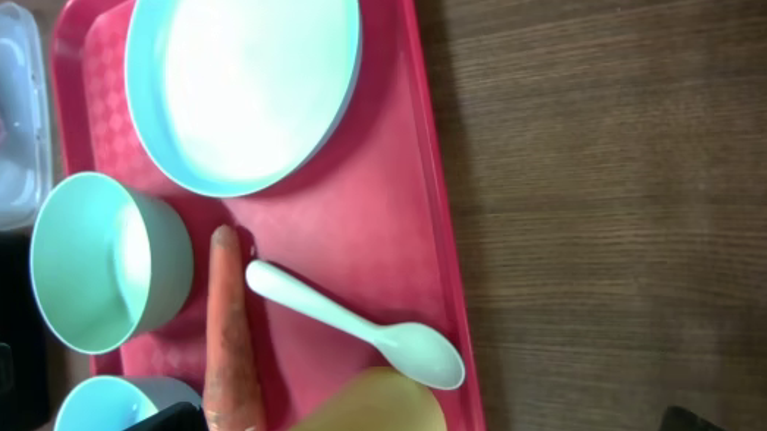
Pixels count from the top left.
(1) Using column numbers that increase to the right, is the column of the cup at (112, 264) the bigger number compared with the carrot at (232, 396)?
Solution: No.
(2) Someone behind the camera is looking at the carrot at (232, 396). Which way should they turn their head to see the white spoon at (414, 348), right or left?
Solution: Right.
(3) Counting pixel columns from the left edge, does the cup at (112, 264) come after the middle column?
Solution: No.
(4) In standard image coordinates, is the x value of the light blue bowl at (245, 57) greater than half the image width?
Solution: No.
(5) If the photo were rotated 90 degrees clockwise, which would be further left: the cup at (112, 264) or the white spoon at (414, 348)?
Solution: The white spoon.
